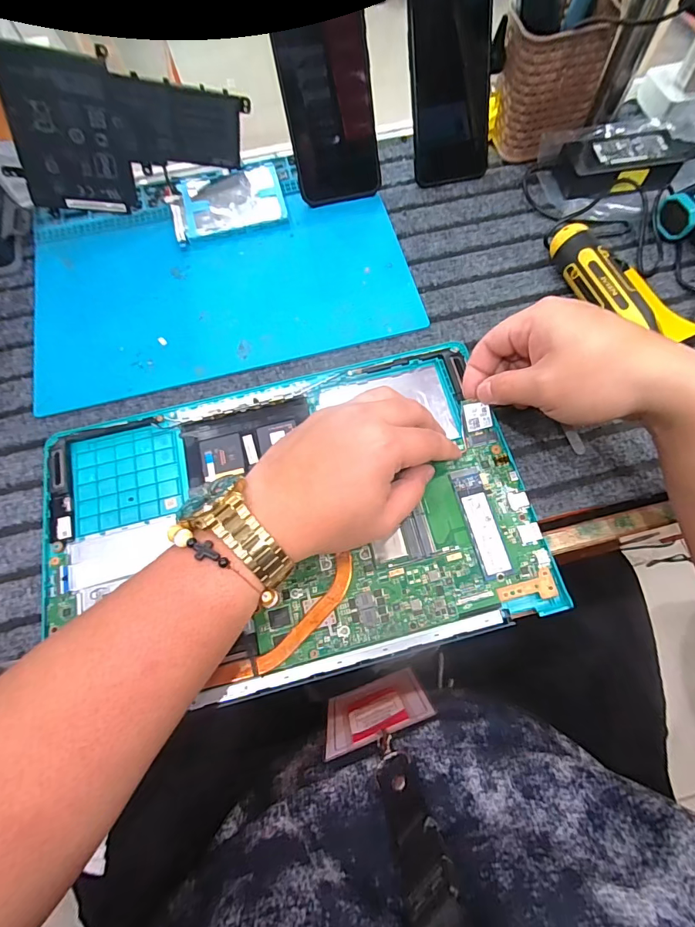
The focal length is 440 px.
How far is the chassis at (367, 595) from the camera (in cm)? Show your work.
Endpoints: (42, 602), (523, 480)
Real size ≈ 37.7 cm
Size in pixels = √((523 - 42)² + (602 - 480)²) = 496 px
Distance from the camera = focal length × real size / size in pixels = 440 × 37.7 / 496 = 33.4 cm
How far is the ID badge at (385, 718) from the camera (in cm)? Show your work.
Endpoints: (324, 753), (433, 707)
Real size ≈ 10.9 cm
Size in pixels = √((433 - 324)² + (753 - 707)²) = 118 px
Distance from the camera = focal length × real size / size in pixels = 440 × 10.9 / 118 = 40.6 cm
